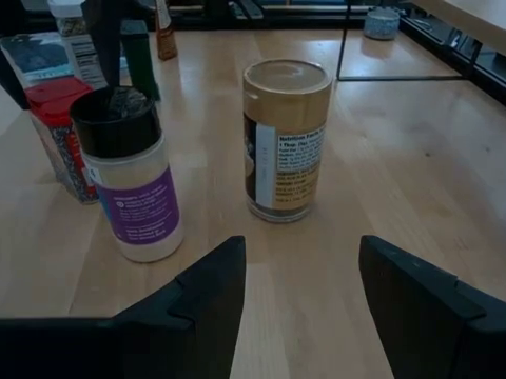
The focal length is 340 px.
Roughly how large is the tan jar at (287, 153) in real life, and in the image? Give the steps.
True size ~ 12.2 cm
Edges: (287, 59), (287, 222)
Size in pixels = 222 - 59 = 163 px
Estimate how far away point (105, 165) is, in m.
0.18
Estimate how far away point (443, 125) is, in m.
0.41
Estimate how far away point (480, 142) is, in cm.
37.9
